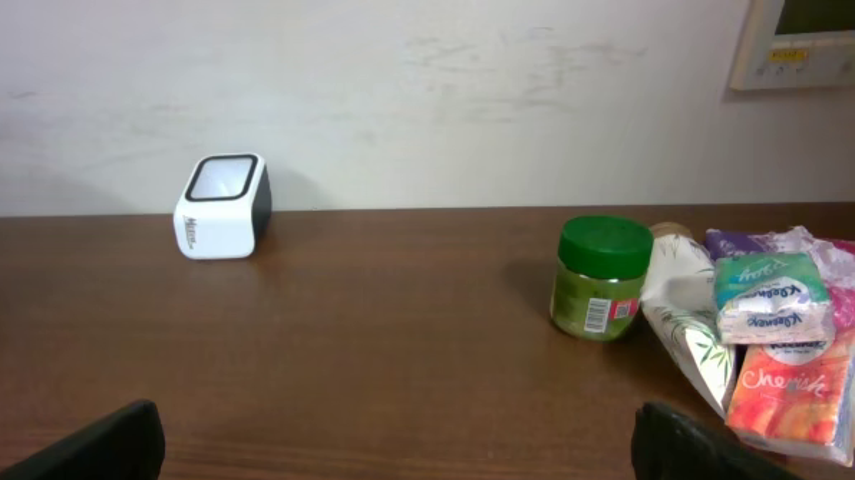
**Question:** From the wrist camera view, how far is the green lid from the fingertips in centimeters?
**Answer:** 29.2 cm away.

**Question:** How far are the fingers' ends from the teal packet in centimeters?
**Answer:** 28.8 cm from the fingertips.

